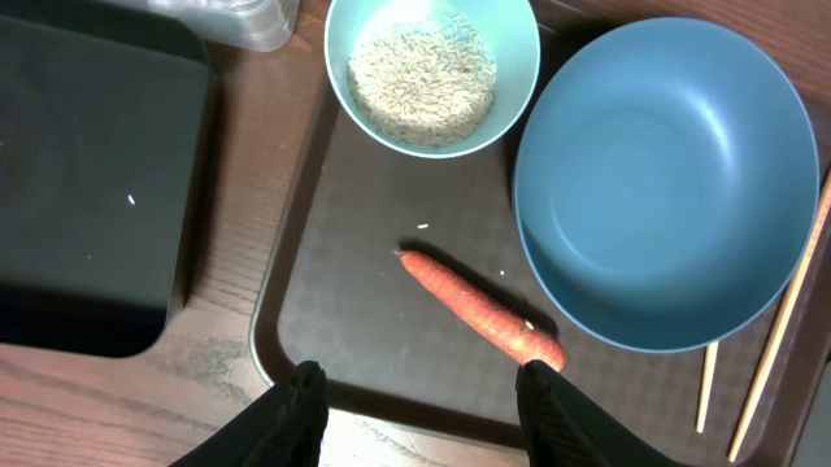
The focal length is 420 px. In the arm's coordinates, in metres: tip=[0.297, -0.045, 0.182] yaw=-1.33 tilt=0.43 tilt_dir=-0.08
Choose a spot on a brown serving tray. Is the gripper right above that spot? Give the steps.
Brown serving tray: pixel (347, 315)
Spot straight below the gripper: (376, 270)
Gap right in the image ≈ -0.019 m
Gap up in the image ≈ -0.031 m
Image right, in the arm's axes = (cos(yaw), sin(yaw)) = (cos(-1.33), sin(-1.33)) = (0.238, -0.971)
Image up, in the arm's axes = (-sin(yaw), cos(yaw)) = (0.971, 0.238)
Move = gap right · image right + gap up · image up = -0.019 · (0.238, -0.971) + (-0.031) · (0.971, 0.238) = (-0.035, 0.011) m
New position = tip + move = (0.297, -0.045) + (-0.035, 0.011) = (0.262, -0.034) m
Length of the move = √((-0.035)² + 0.011²) = 0.037 m
Lined up (within 0.02 m)? 0.037 ≥ 0.02, so no
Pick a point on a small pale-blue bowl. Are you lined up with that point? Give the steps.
Small pale-blue bowl: pixel (521, 65)
Spot straight below the gripper: (376, 270)
Gap right in the image ≈ 0.081 m
Gap up in the image ≈ 0.126 m
Image right, in the arm's axes = (cos(yaw), sin(yaw)) = (cos(-1.33), sin(-1.33)) = (0.238, -0.971)
Image up, in the arm's axes = (-sin(yaw), cos(yaw)) = (0.971, 0.238)
Move = gap right · image right + gap up · image up = 0.081 · (0.238, -0.971) + 0.126 · (0.971, 0.238) = (0.142, -0.049) m
New position = tip + move = (0.297, -0.045) + (0.142, -0.049) = (0.439, -0.094) m
Length of the move = √(0.142² + (-0.049)²) = 0.150 m
Lined up (within 0.02 m)? 0.150 ≥ 0.02, so no
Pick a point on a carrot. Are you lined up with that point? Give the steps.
Carrot: pixel (507, 330)
Spot straight below the gripper: (376, 270)
Gap right in the image ≈ 0.082 m
Gap up in the image ≈ -0.036 m
Image right, in the arm's axes = (cos(yaw), sin(yaw)) = (cos(-1.33), sin(-1.33)) = (0.238, -0.971)
Image up, in the arm's axes = (-sin(yaw), cos(yaw)) = (0.971, 0.238)
Move = gap right · image right + gap up · image up = 0.082 · (0.238, -0.971) + (-0.036) · (0.971, 0.238) = (-0.015, -0.088) m
New position = tip + move = (0.297, -0.045) + (-0.015, -0.088) = (0.282, -0.133) m
Length of the move = √((-0.015)² + (-0.088)²) = 0.089 m
Lined up (within 0.02 m)? 0.089 ≥ 0.02, so no
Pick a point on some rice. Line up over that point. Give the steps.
Rice: pixel (422, 65)
Spot straight below the gripper: (376, 270)
Gap right in the image ≈ 0.026 m
Gap up in the image ≈ 0.130 m
Image right, in the arm's axes = (cos(yaw), sin(yaw)) = (cos(-1.33), sin(-1.33)) = (0.238, -0.971)
Image up, in the arm's axes = (-sin(yaw), cos(yaw)) = (0.971, 0.238)
Move = gap right · image right + gap up · image up = 0.026 · (0.238, -0.971) + 0.130 · (0.971, 0.238) = (0.132, 0.006) m
New position = tip + move = (0.297, -0.045) + (0.132, 0.006) = (0.429, -0.039) m
Length of the move = √(0.132² + 0.006²) = 0.132 m
Lined up already (within 0.02 m)? 0.132 ≥ 0.02, so no
